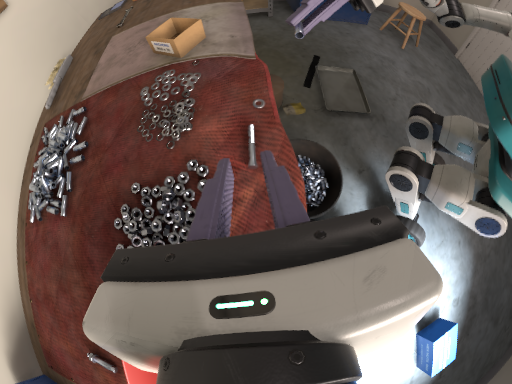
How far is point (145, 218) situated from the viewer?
268 millimetres

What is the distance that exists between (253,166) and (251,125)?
0.220ft

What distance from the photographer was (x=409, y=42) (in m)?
1.22

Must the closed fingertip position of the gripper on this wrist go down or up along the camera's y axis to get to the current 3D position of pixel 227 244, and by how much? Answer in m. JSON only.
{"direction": "down", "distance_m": 0.047}

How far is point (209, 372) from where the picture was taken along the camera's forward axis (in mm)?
30

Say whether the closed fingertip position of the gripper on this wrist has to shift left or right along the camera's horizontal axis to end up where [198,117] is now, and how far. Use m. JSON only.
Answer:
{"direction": "left", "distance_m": 0.086}

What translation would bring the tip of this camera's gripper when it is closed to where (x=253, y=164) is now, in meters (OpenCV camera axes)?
(0.006, -0.011, 0.071)

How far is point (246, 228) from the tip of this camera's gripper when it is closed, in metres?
0.10

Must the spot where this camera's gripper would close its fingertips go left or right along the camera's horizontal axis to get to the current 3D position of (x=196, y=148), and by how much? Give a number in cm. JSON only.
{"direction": "left", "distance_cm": 8.2}

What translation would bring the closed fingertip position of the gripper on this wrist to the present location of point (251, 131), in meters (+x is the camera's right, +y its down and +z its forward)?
(0.003, -0.062, 0.089)

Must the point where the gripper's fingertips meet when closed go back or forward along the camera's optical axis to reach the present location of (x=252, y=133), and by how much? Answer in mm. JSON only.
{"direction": "forward", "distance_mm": 88}

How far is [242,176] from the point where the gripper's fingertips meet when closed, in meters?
0.08

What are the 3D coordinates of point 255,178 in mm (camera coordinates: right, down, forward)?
(-1, -19, 288)

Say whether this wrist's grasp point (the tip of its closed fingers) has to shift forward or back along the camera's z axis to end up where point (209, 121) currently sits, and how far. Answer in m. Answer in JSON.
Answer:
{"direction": "forward", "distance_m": 0.109}

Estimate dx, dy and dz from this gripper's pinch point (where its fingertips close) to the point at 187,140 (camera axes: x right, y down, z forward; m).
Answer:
(-0.100, -0.055, 0.103)

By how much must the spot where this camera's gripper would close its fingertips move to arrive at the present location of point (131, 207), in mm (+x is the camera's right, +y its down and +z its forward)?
(-188, 51, 80)

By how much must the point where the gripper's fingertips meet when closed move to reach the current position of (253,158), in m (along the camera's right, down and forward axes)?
(0.006, -0.020, 0.076)

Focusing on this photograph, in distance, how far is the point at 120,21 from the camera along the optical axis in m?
0.49
